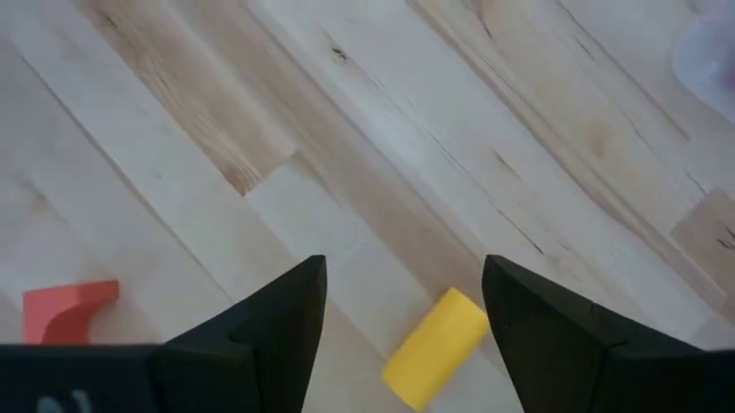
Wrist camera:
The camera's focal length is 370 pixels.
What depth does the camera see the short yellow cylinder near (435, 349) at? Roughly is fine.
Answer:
~0.19 m.
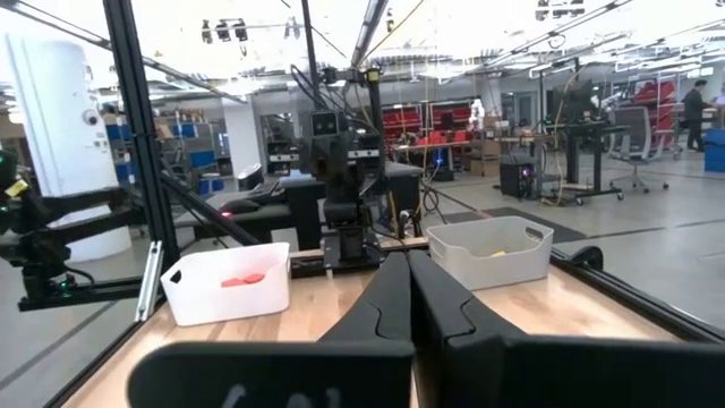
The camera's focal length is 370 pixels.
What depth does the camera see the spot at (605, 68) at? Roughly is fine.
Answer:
~4.59 m.
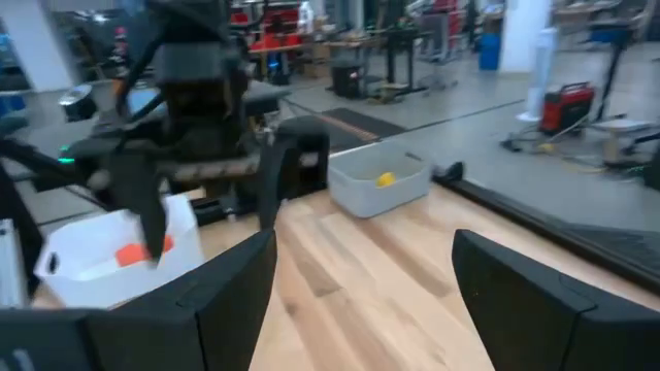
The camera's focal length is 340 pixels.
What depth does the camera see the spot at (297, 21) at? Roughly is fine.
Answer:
~4.69 m.
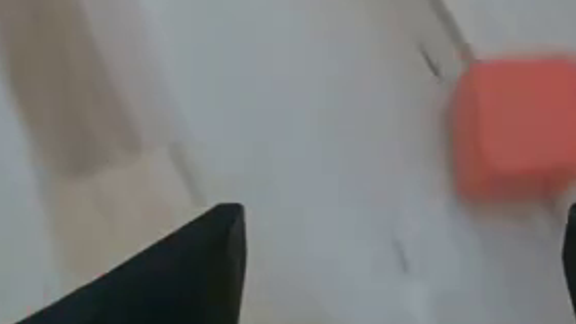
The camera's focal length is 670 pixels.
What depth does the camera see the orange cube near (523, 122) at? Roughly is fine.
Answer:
~0.15 m.
